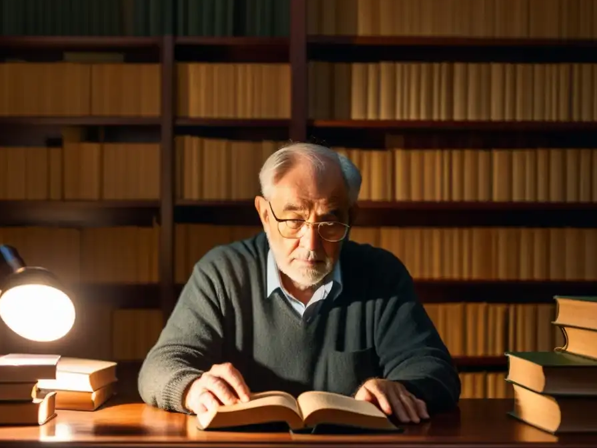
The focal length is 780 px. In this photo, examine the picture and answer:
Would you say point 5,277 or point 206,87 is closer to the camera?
point 5,277

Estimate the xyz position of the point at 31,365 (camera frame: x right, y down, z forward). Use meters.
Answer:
(-0.45, 0.24, 1.29)

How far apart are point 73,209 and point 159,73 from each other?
2.40ft

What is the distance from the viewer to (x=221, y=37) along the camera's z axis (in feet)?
10.4

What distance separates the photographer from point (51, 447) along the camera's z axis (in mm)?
1163

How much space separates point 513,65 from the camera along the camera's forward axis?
317 cm

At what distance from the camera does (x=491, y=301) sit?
3.47 metres

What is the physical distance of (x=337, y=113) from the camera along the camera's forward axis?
3.18 m

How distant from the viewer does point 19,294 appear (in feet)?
4.34

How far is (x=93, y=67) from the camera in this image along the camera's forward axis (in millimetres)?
3171

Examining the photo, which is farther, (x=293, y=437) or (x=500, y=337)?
(x=500, y=337)

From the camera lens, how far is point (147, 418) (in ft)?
4.55

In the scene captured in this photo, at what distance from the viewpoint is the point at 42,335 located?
133 cm

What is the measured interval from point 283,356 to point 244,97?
1.62 m

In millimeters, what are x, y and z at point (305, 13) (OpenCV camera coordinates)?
(29, -845, 3129)

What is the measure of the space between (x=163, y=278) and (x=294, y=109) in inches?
34.0

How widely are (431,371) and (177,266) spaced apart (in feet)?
5.93

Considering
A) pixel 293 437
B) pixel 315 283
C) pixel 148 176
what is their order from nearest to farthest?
pixel 293 437 → pixel 315 283 → pixel 148 176

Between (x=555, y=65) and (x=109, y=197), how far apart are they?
189 centimetres

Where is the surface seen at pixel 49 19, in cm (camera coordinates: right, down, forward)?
(-104, -85, 324)

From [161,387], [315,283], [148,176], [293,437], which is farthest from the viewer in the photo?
[148,176]

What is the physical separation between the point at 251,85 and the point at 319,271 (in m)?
1.61

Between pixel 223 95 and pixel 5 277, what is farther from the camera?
pixel 223 95
